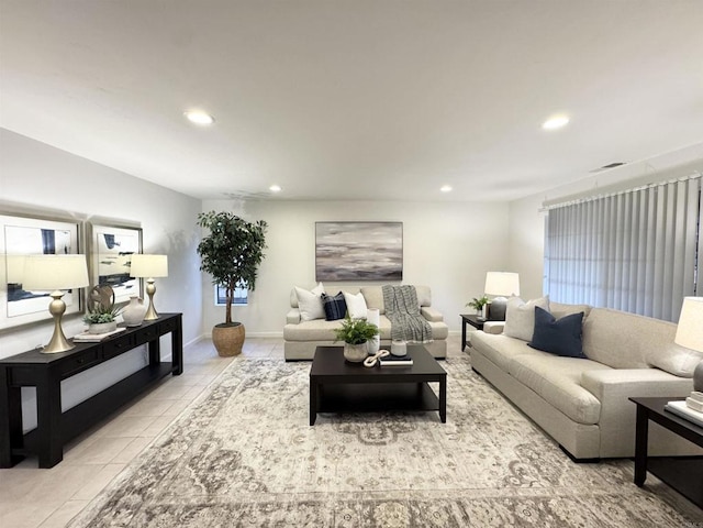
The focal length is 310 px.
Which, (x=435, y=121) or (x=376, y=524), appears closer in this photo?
(x=376, y=524)

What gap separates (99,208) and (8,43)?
208cm

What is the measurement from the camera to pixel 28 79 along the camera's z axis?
1.57 metres

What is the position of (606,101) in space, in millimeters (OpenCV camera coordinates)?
(1486, -943, 1803)

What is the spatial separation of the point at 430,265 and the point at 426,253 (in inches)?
8.6

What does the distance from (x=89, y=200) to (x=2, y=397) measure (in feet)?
5.67

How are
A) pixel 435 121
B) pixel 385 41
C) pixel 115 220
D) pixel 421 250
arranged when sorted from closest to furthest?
pixel 385 41
pixel 435 121
pixel 115 220
pixel 421 250

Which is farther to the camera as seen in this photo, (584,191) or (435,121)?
(584,191)

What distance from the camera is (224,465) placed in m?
2.10

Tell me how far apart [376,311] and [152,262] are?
2.48 meters

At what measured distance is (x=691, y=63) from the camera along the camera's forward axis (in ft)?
4.70

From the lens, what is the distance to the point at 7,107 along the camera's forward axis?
187 cm

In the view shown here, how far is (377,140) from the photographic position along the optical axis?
244 centimetres

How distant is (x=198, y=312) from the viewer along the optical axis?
511 centimetres

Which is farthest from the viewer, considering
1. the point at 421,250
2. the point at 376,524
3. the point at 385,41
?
the point at 421,250

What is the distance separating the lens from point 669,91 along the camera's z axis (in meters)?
1.69

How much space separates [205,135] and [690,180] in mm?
3876

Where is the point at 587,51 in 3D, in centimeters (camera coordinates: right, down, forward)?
(103, -93, 135)

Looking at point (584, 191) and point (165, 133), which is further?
point (584, 191)

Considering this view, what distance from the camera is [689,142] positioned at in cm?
246

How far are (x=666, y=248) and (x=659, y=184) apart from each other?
0.57 metres

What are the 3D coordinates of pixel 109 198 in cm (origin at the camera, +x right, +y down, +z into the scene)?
(-248, -67, 317)

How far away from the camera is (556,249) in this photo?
162 inches
